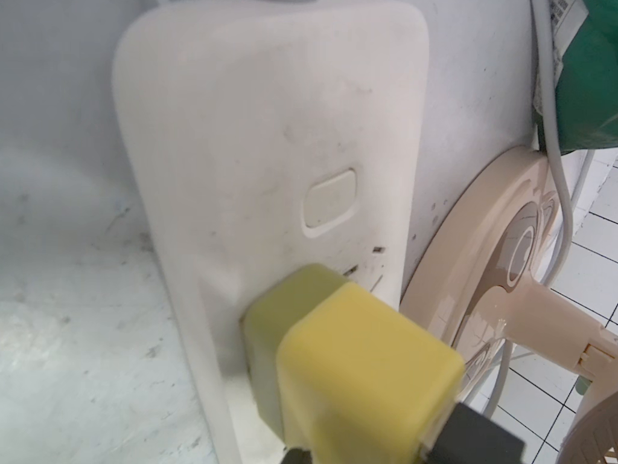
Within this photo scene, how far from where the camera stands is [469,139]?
17.8 cm

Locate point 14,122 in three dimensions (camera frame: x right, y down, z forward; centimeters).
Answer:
(-4.6, -1.6, 6.7)

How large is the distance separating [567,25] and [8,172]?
20.0cm

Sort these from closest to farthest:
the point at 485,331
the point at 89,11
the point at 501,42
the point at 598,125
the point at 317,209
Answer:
the point at 89,11 < the point at 317,209 < the point at 501,42 < the point at 598,125 < the point at 485,331

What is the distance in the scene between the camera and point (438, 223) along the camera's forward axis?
19.3cm

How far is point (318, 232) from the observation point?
0.321 feet

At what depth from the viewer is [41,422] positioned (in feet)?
0.308

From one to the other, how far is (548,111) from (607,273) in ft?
1.681

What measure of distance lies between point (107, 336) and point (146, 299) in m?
0.011

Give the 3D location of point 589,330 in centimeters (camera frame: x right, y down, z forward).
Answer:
(18.0, 5.9, 24.6)

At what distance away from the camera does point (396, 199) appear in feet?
0.389

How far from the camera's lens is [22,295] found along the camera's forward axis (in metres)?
0.079

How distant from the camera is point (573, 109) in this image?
7.53 inches

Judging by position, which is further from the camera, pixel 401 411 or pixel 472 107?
pixel 472 107

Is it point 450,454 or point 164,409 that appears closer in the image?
point 450,454

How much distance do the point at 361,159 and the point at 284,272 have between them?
0.031 metres

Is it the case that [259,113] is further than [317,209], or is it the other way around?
[317,209]

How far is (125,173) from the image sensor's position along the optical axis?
82 millimetres

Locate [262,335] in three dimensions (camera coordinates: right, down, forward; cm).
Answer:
(-0.9, 2.1, 8.7)

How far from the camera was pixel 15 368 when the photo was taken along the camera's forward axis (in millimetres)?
84

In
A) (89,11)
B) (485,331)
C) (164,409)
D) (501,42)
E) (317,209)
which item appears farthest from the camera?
(485,331)

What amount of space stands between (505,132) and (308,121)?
0.537ft

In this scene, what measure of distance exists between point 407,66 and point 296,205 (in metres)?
0.041
